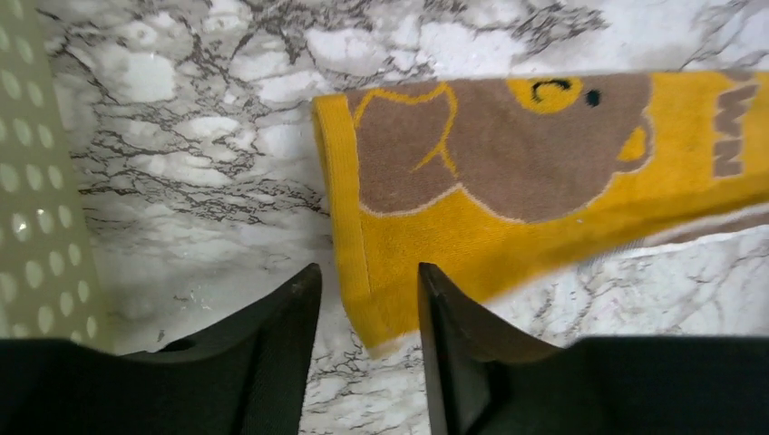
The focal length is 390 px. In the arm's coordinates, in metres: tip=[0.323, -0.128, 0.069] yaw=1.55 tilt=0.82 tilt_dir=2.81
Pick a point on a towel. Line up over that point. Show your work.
Towel: pixel (501, 177)
Where the gripper would land: (342, 250)
Error right in the image ≈ 0.090 m
Error up in the image ≈ 0.036 m
Image right, in the arm's axes = (cos(yaw), sin(yaw)) = (cos(1.55), sin(1.55)) = (0.021, 1.000)
Image up, in the arm's axes = (-sin(yaw), cos(yaw)) = (-1.000, 0.021)
Move = error right × image right + error up × image up = 0.090 × (0.021, 1.000) + 0.036 × (-1.000, 0.021) = (-0.034, 0.091) m
Goal = tip + move = (0.323, -0.128) + (-0.034, 0.091) = (0.289, -0.037) m
Distance to move = √((-0.034)² + 0.091²) = 0.097 m
Lined up before the move (within 0.02 m)? 0.097 ≥ 0.02, so no
